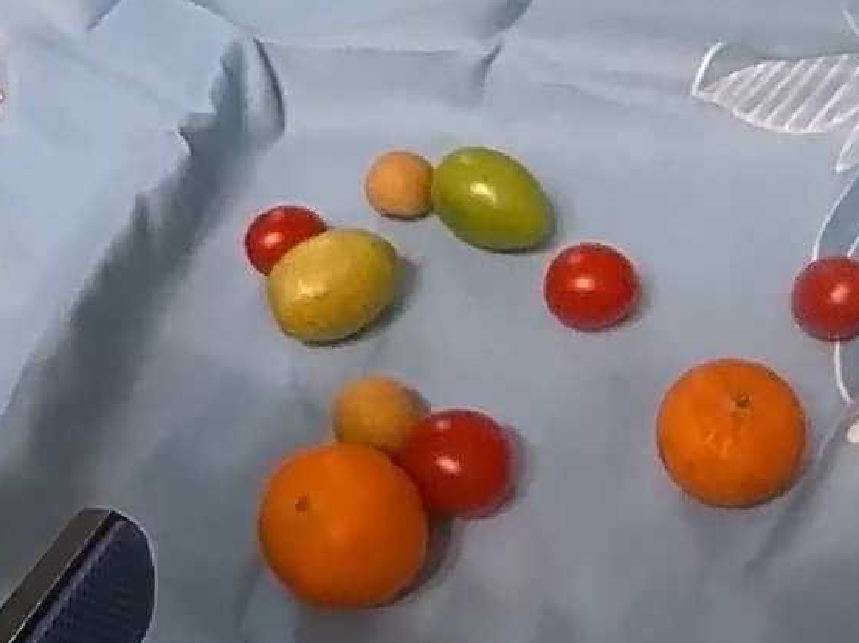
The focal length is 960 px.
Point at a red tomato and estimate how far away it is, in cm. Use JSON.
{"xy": [459, 460], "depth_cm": 25.8}
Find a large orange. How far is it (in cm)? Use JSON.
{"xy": [343, 522], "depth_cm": 22.8}
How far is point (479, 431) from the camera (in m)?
0.26
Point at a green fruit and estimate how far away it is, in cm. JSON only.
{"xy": [490, 197], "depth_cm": 33.1}
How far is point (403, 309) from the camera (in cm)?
32.7
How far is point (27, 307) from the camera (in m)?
0.32
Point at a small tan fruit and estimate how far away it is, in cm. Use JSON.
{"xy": [379, 414], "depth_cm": 27.3}
